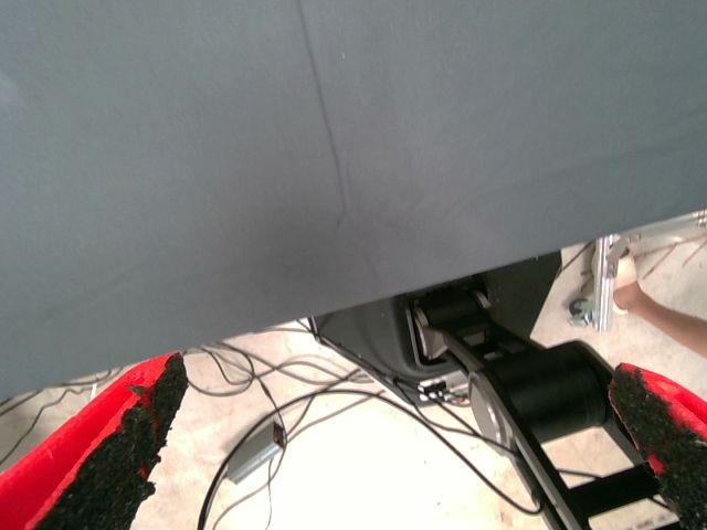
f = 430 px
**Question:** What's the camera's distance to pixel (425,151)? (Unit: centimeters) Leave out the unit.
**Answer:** 29.7

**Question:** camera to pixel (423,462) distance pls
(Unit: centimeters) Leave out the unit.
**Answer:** 163.7

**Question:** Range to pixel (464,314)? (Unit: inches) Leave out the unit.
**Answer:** 37.2

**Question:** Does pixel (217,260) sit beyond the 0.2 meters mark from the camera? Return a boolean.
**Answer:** true

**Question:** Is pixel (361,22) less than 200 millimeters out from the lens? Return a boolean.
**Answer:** false

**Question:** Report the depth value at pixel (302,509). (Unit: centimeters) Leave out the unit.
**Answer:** 163.4

